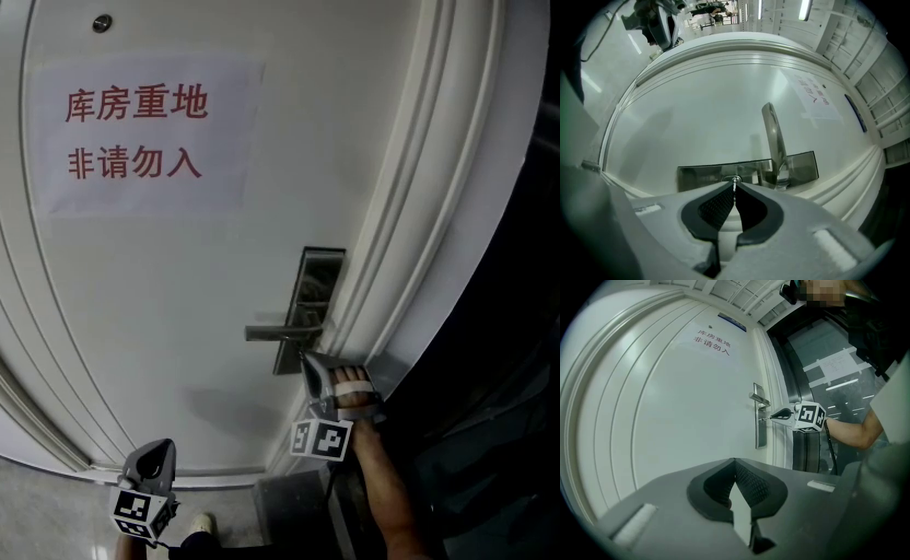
How far off is the lever handle at pixel (774, 136) from whoever took this picture?
a. 0.07 meters
b. 0.02 meters
c. 0.04 meters
d. 0.11 meters

d.

How far does the camera sit from the metal lock plate at pixel (696, 175)?
a. 0.10 meters
b. 0.15 meters
c. 0.06 meters

b.

Along the viewing direction, how far away is the spot at pixel (749, 106)?
a. 0.21 meters
b. 0.41 meters
c. 0.11 meters
d. 0.06 meters

a.

The spot at pixel (664, 92) or the spot at pixel (695, 150): which one is nearer the camera?
a. the spot at pixel (695, 150)
b. the spot at pixel (664, 92)

a.

